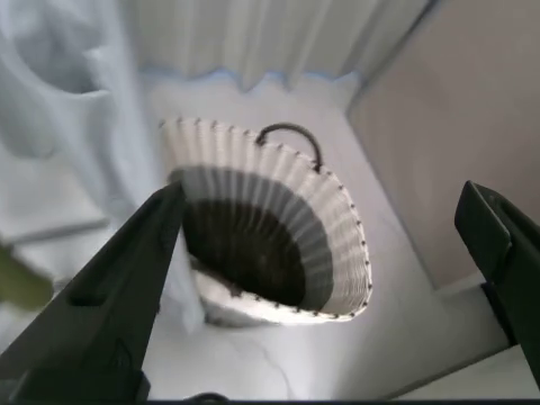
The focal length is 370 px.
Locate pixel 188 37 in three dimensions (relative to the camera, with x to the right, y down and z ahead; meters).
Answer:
(-0.263, -0.537, 1.202)

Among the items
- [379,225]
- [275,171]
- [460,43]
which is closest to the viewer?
[275,171]

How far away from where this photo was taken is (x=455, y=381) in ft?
3.556

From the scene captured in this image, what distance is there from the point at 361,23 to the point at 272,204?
844 millimetres

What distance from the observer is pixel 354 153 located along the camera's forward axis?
57.83 inches

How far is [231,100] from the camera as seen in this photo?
1404 millimetres

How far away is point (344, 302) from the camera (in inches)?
29.88

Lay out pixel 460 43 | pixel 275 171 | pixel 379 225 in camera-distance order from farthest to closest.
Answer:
pixel 379 225
pixel 460 43
pixel 275 171

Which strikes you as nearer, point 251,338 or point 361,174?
point 251,338

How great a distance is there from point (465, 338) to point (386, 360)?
338 mm

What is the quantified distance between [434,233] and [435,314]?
0.284 m

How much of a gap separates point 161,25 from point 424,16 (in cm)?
90.3

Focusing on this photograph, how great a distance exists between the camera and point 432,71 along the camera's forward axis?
117.9 centimetres

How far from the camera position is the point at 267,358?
1029 millimetres

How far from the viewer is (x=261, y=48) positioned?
1.303 meters

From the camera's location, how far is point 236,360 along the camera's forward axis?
3.295 ft

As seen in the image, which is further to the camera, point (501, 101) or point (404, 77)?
point (404, 77)

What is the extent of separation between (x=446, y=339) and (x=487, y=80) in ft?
2.776

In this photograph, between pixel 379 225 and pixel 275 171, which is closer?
pixel 275 171

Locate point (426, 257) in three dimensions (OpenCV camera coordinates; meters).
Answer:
(0.576, 0.199, 1.298)

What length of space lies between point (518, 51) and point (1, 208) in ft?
4.733

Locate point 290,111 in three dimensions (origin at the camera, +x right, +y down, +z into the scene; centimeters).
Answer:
(8.6, -36.6, 147.0)

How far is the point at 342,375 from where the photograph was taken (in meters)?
1.061
